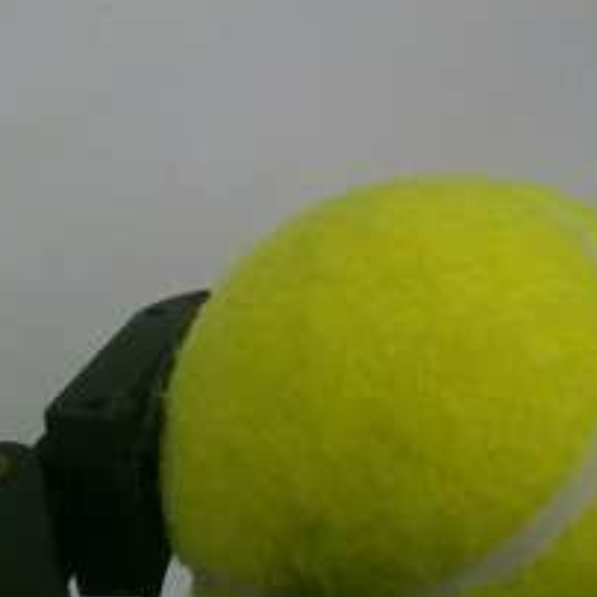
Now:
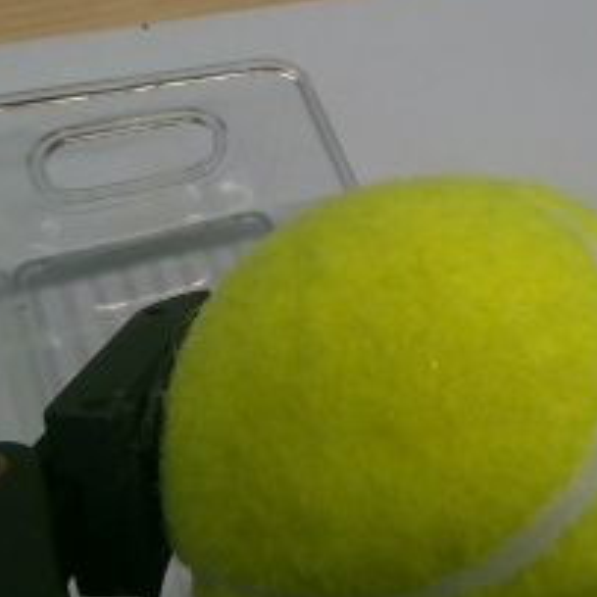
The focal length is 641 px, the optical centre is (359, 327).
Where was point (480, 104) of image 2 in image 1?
out of view
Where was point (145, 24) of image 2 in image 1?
out of view
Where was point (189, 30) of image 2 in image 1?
out of view
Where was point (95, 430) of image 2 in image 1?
on the gripper
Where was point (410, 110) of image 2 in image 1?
out of view
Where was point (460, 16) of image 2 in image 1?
out of view
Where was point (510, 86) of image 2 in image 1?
out of view
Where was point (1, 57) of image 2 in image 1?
out of view
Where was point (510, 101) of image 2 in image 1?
out of view
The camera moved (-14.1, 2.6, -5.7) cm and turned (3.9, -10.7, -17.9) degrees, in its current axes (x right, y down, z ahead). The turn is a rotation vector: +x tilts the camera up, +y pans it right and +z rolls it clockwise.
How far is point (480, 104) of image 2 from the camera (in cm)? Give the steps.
Same point in image 1: out of view, so can't triangulate
Estimated depth: about 29.8 cm
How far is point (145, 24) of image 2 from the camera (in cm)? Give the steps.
Same point in image 1: out of view, so can't triangulate
Estimated depth: about 28.2 cm
